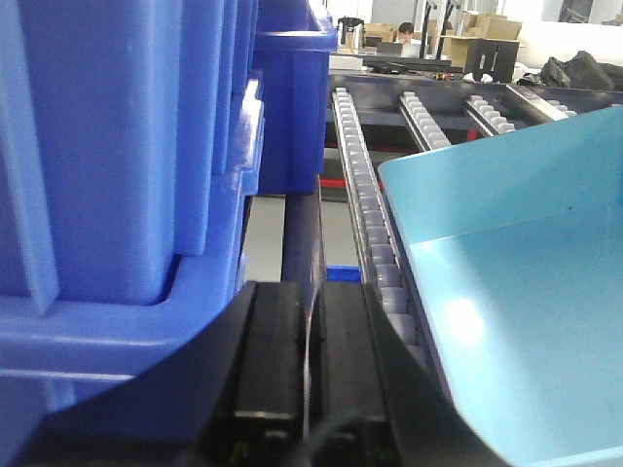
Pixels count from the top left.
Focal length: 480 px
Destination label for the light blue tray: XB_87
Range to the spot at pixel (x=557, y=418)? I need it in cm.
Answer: Around 31 centimeters.
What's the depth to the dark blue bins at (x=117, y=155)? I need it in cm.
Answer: That's 16 centimeters.
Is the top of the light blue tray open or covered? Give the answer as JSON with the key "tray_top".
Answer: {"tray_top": "open"}
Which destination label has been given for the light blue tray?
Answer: The light blue tray's destination label is XB_87.
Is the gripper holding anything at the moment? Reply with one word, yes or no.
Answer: No
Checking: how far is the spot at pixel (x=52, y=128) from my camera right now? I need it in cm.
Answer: Roughly 16 centimeters from the viewpoint.
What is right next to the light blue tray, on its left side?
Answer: A strip of rollers
